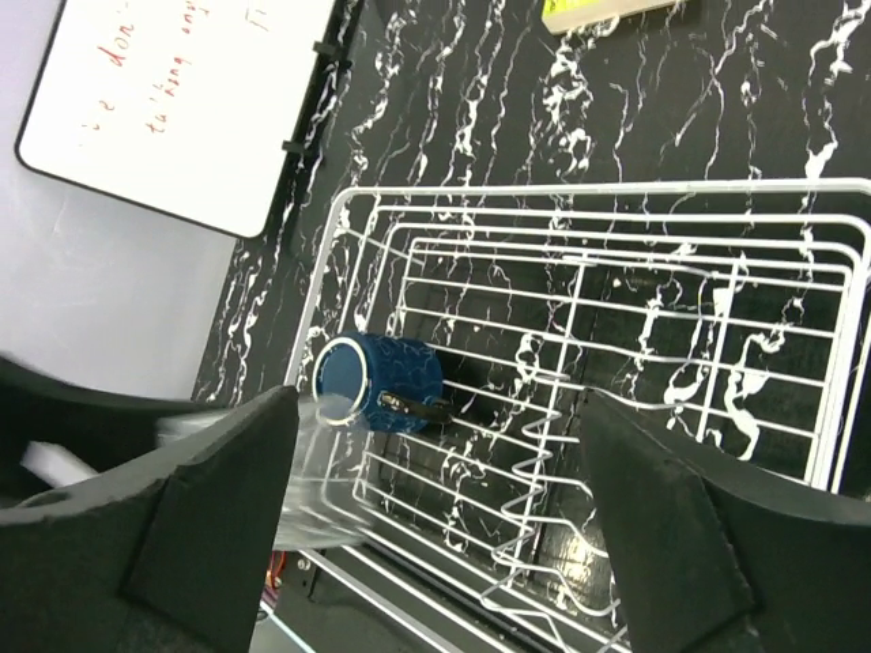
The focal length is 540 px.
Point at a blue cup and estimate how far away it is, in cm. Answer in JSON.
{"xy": [391, 380], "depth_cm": 43.7}
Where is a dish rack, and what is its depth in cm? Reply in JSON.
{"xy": [702, 302], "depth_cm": 38.6}
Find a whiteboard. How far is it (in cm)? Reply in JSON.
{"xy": [168, 101], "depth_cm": 67.1}
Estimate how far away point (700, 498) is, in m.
0.078
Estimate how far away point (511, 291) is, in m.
0.487
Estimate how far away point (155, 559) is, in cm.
7.4
